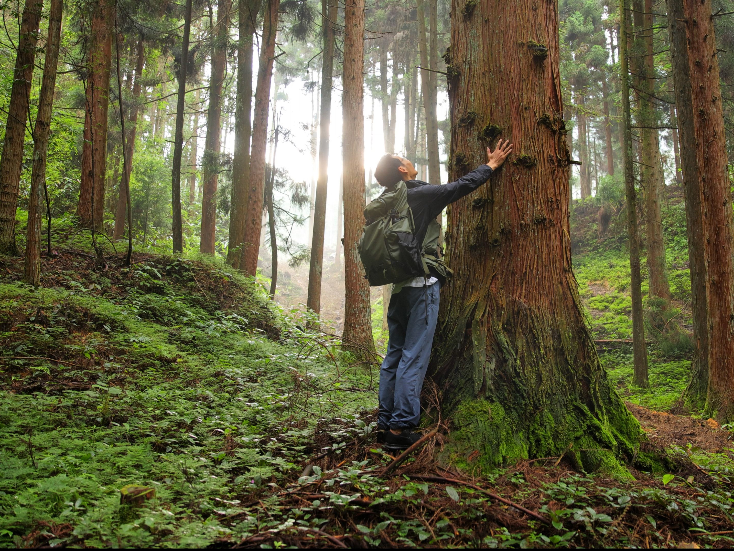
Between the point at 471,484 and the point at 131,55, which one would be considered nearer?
the point at 471,484

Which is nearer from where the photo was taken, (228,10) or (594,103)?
(228,10)

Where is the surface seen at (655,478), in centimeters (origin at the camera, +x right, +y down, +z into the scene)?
(195, 137, 303)

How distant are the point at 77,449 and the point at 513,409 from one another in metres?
2.97

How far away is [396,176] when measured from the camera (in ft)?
12.6

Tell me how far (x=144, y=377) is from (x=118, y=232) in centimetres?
1174

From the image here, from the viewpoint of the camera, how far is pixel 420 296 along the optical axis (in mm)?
3518

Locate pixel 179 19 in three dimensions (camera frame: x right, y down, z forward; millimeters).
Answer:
(-6363, -8679, 15715)

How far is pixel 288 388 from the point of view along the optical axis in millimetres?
5182

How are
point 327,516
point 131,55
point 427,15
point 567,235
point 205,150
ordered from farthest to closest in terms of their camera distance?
1. point 427,15
2. point 131,55
3. point 205,150
4. point 567,235
5. point 327,516

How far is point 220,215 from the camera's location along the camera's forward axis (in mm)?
14731

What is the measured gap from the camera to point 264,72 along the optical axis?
11.3 meters

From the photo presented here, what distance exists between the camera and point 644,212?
1202cm

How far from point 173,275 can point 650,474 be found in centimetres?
816

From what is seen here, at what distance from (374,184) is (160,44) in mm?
12536

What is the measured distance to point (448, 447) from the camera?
302cm

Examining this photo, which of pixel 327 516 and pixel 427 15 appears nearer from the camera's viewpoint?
pixel 327 516

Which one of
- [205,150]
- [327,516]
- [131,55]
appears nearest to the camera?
[327,516]

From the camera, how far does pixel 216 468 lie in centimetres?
305

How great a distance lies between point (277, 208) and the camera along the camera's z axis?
44.0ft

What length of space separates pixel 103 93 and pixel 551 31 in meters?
9.97

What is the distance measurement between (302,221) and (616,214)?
16.0 metres

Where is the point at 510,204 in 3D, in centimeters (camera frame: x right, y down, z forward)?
(112, -55, 350)
